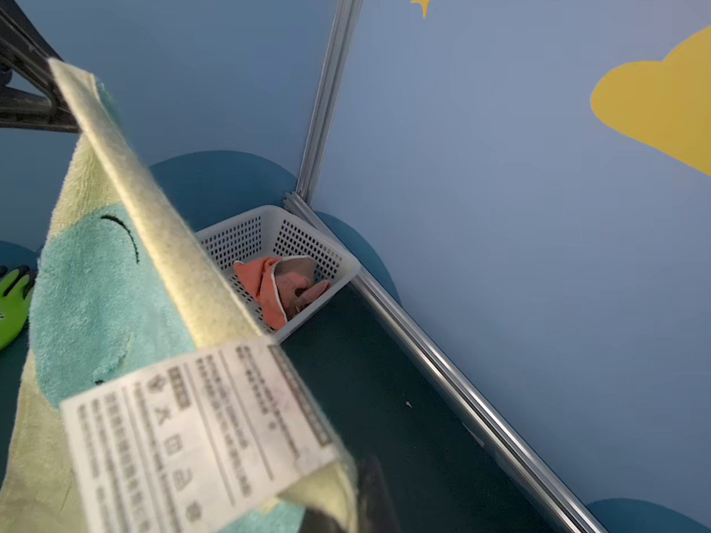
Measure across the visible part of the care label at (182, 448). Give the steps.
Real size ≈ 3.6 cm
Edge pixels: (139, 370), (225, 525)
Apparent size = √((225 - 139)² + (525 - 370)²) = 177 px
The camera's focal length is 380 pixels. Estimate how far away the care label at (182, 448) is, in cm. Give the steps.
Depth = focal length × real size / apparent size = 380 × 3.6 / 177 = 7.7 cm
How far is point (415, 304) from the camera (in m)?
0.76
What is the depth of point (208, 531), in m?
0.07
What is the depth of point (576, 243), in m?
0.51
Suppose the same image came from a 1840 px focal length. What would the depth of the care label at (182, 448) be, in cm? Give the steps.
Depth = focal length × real size / apparent size = 1840 × 3.6 / 177 = 37.4 cm
